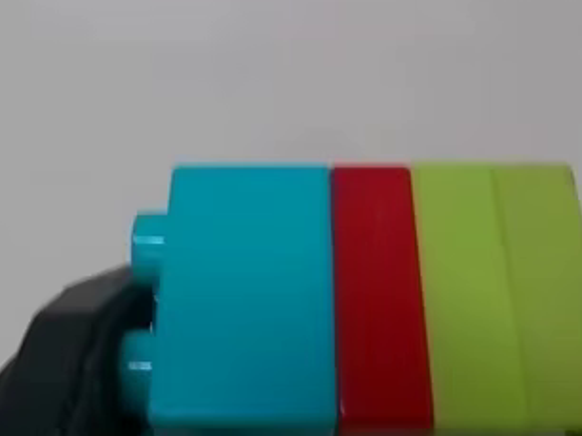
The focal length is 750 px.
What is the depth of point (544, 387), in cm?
7.5
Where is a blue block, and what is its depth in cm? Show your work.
Location: (238, 257)
Endpoints: (155, 328), (331, 328)
Size in pixels = 331 - 155 = 176 px
Real size: about 1.8 cm
Distance = focal length * real size / size in pixels = 750 * 1.8 / 176 = 7.7 cm
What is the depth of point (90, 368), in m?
0.071
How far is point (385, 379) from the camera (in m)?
0.075
